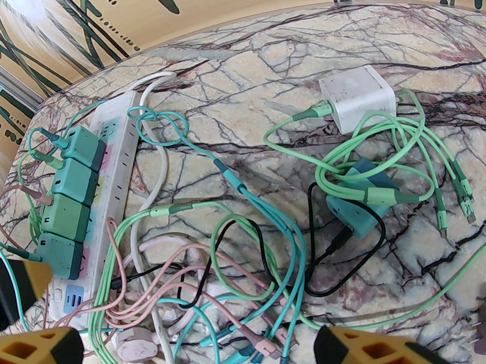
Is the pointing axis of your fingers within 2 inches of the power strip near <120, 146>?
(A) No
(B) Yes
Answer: A
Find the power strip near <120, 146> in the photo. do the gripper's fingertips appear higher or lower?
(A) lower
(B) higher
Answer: A
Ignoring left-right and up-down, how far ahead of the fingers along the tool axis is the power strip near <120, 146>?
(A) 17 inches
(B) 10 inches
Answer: B
